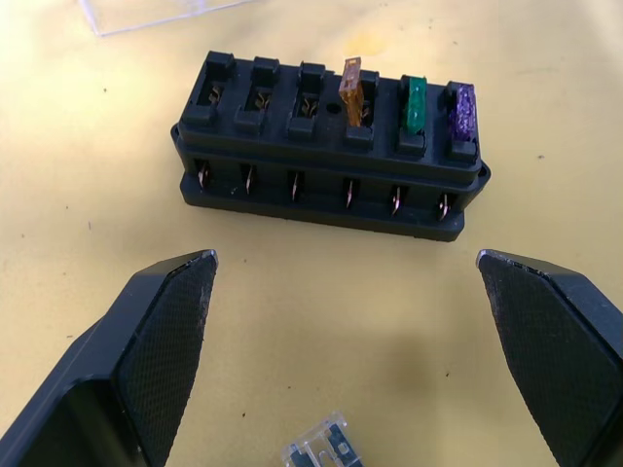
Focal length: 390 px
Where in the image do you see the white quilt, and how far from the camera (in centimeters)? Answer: I don't see any white quilt in this image.
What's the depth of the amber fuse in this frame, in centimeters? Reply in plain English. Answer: The amber fuse appears at a camera distance of 10.8 cm.
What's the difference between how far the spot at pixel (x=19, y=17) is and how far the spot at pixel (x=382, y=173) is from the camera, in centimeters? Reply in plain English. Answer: Relative to the camera, the spot at pixel (x=19, y=17) is deeper than the spot at pixel (x=382, y=173) by 5.3 cm.
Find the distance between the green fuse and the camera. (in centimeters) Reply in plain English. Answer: From where the picture was taken, the green fuse is about 11.2 cm away.
